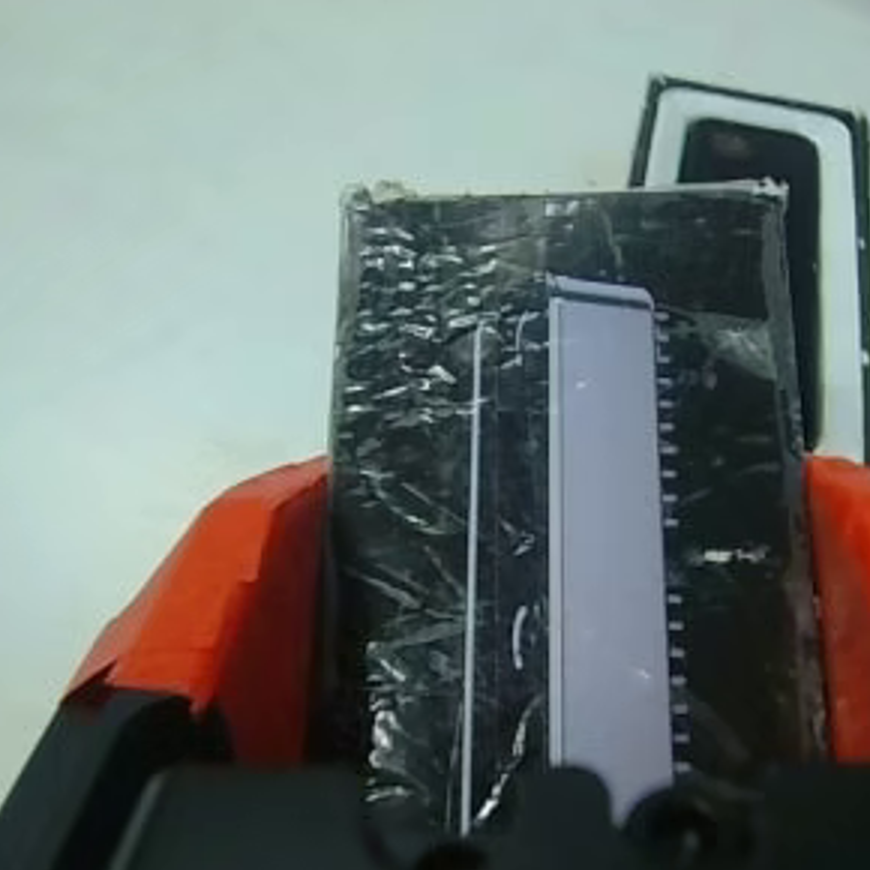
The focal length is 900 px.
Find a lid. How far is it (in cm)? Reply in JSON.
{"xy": [559, 502], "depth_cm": 10.9}
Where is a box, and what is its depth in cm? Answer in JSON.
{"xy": [856, 262], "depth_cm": 16.9}
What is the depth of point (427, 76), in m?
0.223
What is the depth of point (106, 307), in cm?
17.4
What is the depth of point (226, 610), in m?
0.085
